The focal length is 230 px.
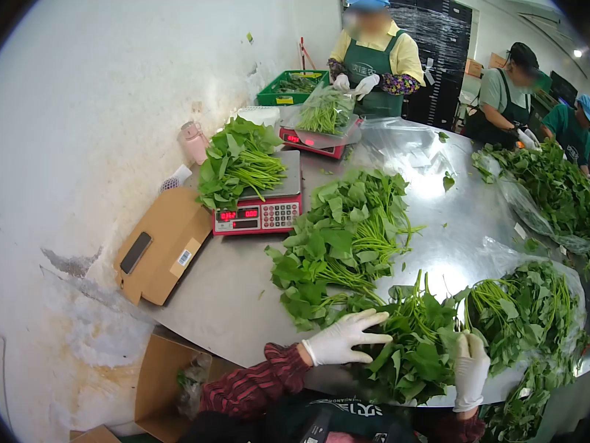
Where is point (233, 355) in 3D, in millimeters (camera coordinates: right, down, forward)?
(-170, 366, 532)

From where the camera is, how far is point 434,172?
86.3cm

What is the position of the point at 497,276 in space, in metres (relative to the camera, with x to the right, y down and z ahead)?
(0.717, 0.183, 0.542)

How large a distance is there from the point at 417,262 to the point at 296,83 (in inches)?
67.13

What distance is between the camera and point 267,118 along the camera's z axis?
117.3 centimetres

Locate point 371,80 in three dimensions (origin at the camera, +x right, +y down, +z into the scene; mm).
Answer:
(361, -680, 889)

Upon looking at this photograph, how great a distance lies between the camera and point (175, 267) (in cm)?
65.7

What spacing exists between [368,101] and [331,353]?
1.27 meters

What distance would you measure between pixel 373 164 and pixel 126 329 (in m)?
1.35

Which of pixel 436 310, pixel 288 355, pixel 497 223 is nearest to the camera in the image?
pixel 288 355

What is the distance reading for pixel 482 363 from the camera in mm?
211

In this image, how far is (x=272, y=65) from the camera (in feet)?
5.15

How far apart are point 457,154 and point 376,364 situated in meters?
1.05

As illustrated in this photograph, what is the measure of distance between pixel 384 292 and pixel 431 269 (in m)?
0.19

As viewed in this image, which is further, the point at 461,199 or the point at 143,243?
the point at 461,199

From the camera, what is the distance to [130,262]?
0.63 meters

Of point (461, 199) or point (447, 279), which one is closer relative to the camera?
point (447, 279)

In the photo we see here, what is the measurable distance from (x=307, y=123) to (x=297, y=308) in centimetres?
71.7

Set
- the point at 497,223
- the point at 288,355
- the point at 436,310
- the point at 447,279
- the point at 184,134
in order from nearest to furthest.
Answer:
1. the point at 288,355
2. the point at 436,310
3. the point at 447,279
4. the point at 497,223
5. the point at 184,134

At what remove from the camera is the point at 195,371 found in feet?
3.52

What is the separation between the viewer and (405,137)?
0.99 metres

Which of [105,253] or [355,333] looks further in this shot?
[105,253]

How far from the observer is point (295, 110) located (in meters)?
0.99
